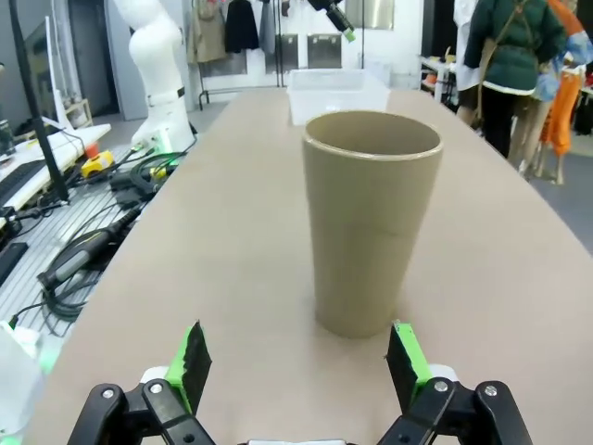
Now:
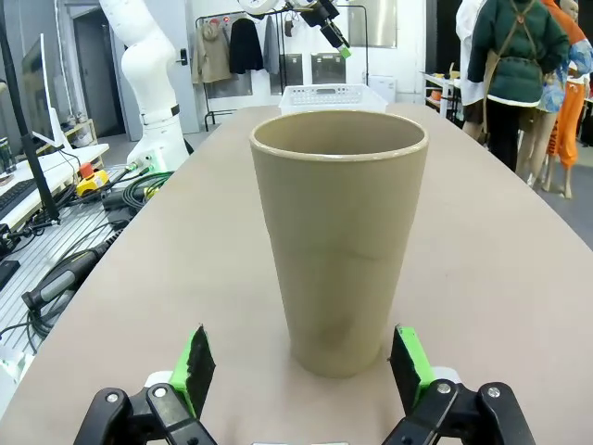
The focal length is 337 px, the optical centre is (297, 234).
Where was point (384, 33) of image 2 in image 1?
[381, 15]
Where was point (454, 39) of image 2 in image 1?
[451, 24]
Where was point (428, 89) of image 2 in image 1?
[423, 72]
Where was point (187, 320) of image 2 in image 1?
[218, 292]
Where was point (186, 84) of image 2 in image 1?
[183, 64]
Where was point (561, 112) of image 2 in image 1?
[555, 101]
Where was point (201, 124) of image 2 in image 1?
[195, 103]
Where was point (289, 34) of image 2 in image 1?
[285, 14]
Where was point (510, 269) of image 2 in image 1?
[501, 249]
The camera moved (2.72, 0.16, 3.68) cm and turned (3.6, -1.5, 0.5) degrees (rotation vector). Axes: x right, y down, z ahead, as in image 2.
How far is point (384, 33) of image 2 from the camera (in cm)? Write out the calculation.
In image 1: (381, 15)
Lens distortion: too large to triangulate
Depth: about 330.5 cm
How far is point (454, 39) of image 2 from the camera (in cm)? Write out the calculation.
In image 1: (451, 24)
Lens distortion: too large to triangulate
Depth: about 322.3 cm
